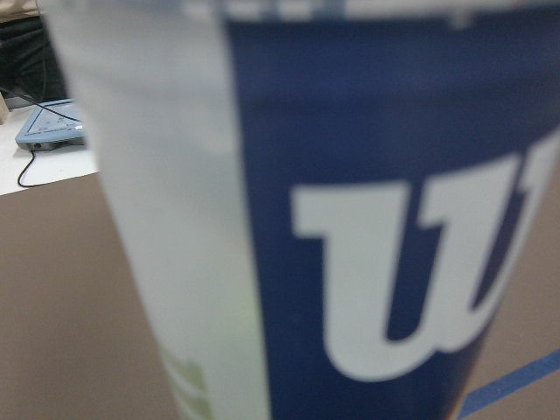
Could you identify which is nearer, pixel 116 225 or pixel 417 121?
pixel 417 121

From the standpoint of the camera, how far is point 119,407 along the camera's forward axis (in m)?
0.244

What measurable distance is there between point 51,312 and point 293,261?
28.0cm

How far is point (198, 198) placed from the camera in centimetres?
10.8

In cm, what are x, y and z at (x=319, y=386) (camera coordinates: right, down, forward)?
(1.2, 5.2, 12.1)

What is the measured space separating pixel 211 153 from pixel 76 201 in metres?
0.396

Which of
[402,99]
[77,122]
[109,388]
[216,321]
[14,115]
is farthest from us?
[14,115]

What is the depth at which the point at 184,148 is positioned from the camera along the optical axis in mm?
105

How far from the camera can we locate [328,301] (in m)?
0.109

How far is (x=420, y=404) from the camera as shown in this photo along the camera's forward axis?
0.463 ft

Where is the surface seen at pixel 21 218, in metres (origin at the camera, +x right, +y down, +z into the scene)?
(-0.270, 0.007, 0.423)

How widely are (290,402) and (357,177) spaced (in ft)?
0.239

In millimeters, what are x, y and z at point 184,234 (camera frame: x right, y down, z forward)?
(-28, 6, 117)

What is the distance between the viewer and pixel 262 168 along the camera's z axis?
9.8 centimetres

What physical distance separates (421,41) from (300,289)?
0.226ft

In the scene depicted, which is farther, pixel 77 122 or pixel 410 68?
pixel 77 122

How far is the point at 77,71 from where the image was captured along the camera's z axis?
15.2cm

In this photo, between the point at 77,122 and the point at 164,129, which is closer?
the point at 164,129

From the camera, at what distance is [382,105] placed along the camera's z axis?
9.5 centimetres

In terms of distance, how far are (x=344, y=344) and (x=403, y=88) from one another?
0.232ft

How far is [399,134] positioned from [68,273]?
33.2cm

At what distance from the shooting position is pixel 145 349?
0.276 m

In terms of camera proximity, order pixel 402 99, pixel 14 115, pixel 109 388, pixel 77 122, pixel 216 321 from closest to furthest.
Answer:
1. pixel 402 99
2. pixel 216 321
3. pixel 109 388
4. pixel 77 122
5. pixel 14 115
